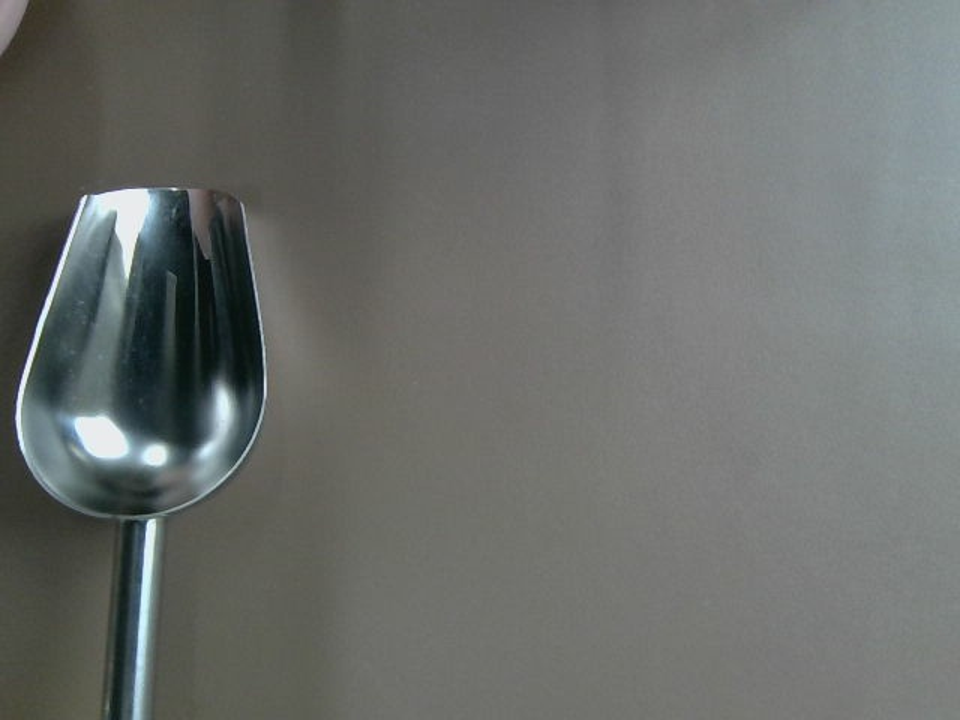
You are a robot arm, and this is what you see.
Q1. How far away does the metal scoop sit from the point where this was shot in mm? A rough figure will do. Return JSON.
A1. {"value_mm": 296}

